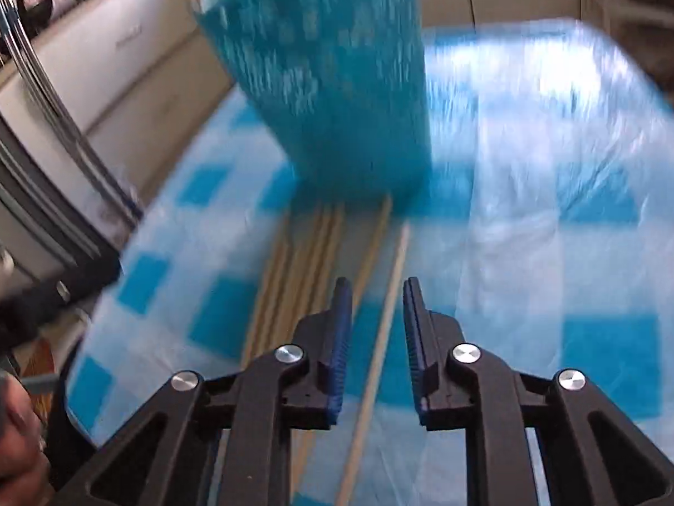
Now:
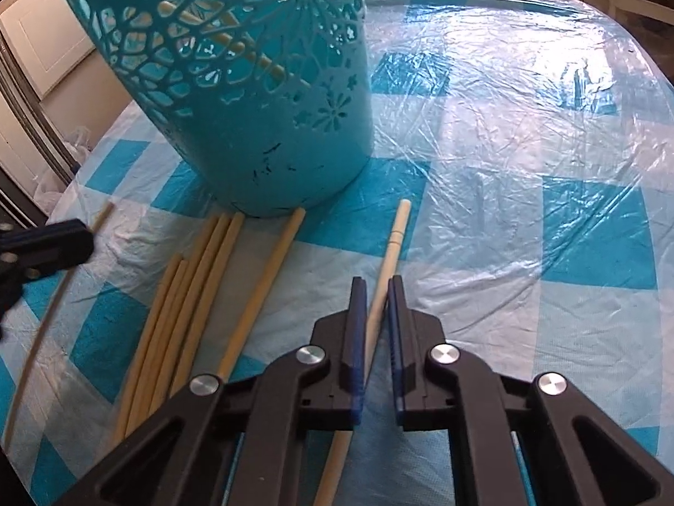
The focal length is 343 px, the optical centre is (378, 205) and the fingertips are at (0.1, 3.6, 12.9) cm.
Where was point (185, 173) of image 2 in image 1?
[288, 178]
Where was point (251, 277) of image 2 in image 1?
[360, 251]
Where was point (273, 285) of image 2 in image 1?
[377, 256]
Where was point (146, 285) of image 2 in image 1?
[257, 270]
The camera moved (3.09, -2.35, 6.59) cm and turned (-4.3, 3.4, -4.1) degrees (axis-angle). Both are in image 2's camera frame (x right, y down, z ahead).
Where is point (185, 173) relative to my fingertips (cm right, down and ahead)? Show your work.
Same point in image 1: (288, 178)
Lens distortion: too large to triangulate
Depth by eye ≈ 19.7 cm
Right of the camera ≈ -12.6 cm
Down from the camera ≈ -2.1 cm
Offset = (right, down, depth) − fingertips = (-12.6, -2.1, 19.7) − (0.1, 3.6, 12.9) = (-12.7, -5.7, 6.8) cm
If I closed now, would that point be between the fingertips? no
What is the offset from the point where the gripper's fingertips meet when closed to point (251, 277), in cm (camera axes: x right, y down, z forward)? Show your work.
Same point in image 1: (360, 251)
Lens distortion: too large to triangulate
Depth by eye ≈ 14.3 cm
Right of the camera ≈ -5.6 cm
Down from the camera ≈ 3.2 cm
Offset = (right, down, depth) − fingertips = (-5.6, 3.2, 14.3) − (0.1, 3.6, 12.9) = (-5.7, -0.4, 1.4) cm
If I closed now, would that point be between the fingertips? no
